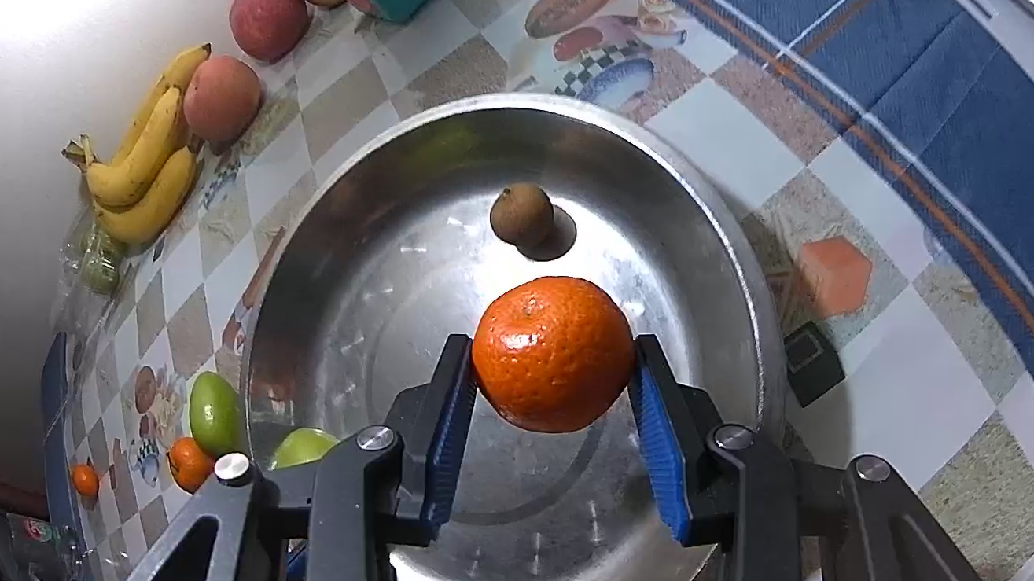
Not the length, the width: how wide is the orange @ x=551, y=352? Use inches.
~1.5 inches

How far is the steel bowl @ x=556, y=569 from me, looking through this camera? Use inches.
~5.8 inches

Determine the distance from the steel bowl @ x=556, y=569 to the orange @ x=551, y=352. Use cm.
~11.0 centimeters

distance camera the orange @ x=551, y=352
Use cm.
~10.3 centimeters

